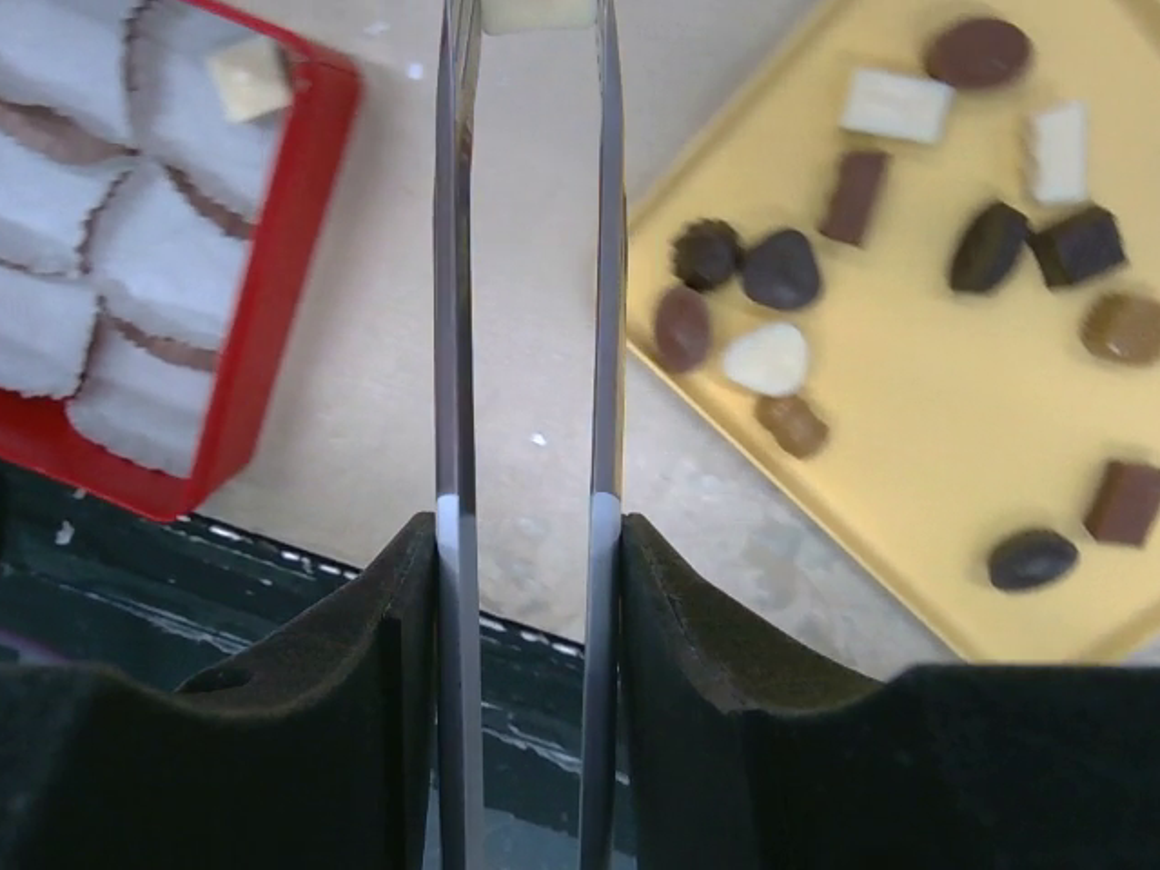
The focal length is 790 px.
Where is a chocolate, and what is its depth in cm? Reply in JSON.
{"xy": [1137, 484], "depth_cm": 33.0}
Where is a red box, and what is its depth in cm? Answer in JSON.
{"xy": [2, 424], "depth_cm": 34.7}
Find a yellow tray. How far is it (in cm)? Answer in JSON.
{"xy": [981, 416], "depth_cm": 34.2}
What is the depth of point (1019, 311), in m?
0.326
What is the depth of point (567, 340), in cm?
35.0
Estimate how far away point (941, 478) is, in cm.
35.3
